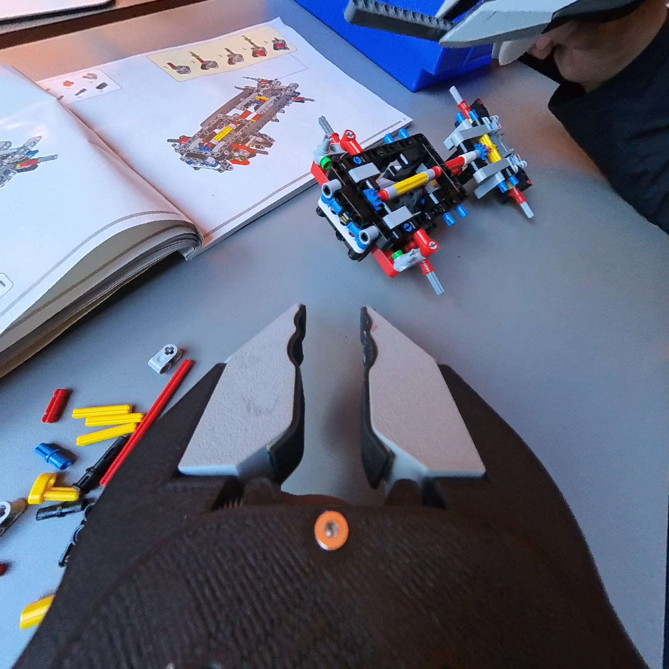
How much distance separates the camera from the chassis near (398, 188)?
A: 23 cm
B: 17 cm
B

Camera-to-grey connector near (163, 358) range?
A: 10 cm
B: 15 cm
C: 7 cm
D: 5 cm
B

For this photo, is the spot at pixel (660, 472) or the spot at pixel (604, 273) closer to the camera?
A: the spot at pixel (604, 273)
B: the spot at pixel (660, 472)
B

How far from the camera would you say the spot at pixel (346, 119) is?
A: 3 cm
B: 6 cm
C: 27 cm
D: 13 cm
C

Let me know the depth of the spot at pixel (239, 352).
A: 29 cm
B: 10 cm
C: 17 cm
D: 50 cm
B

